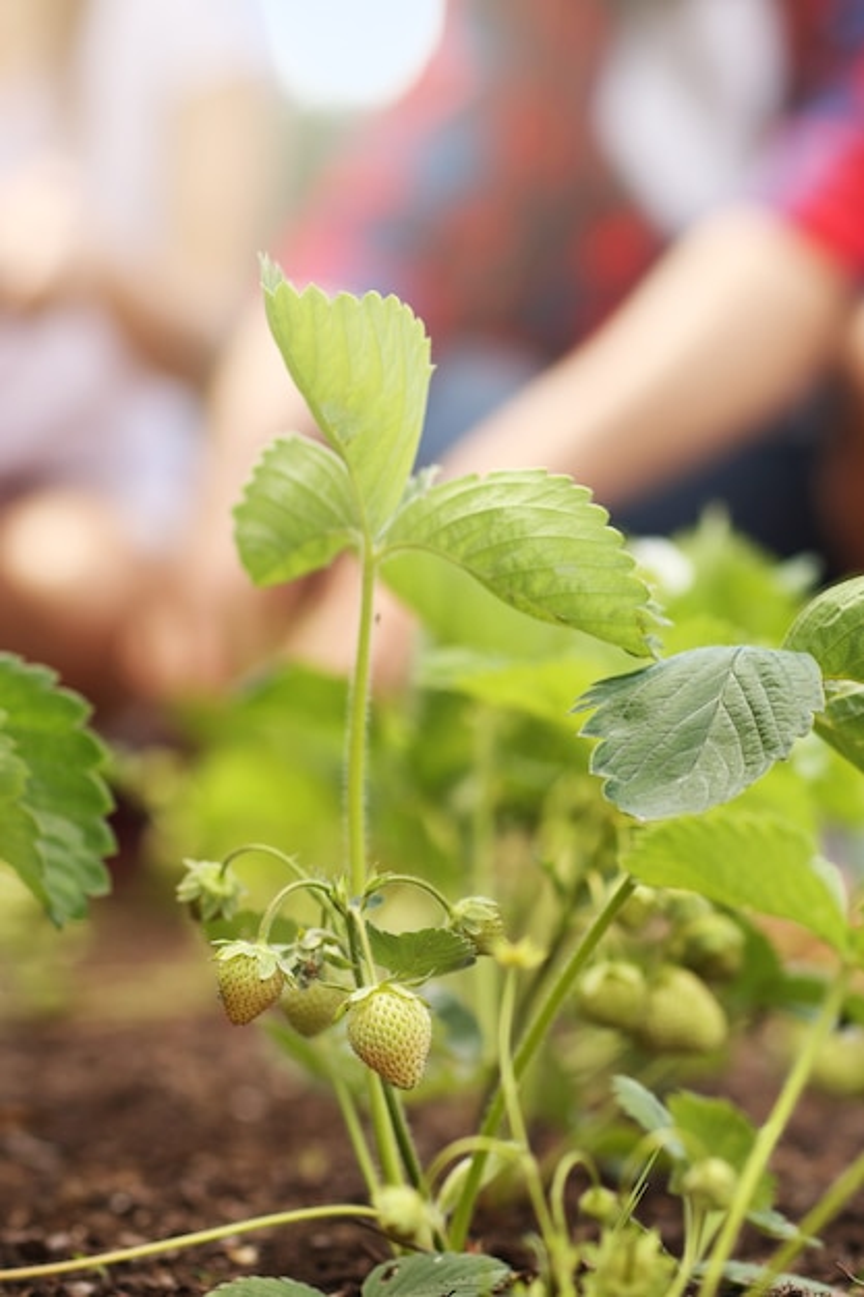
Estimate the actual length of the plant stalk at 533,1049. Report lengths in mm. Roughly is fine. 86 mm
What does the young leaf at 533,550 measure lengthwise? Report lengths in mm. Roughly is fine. 56 mm
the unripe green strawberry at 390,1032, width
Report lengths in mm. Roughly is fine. 16 mm
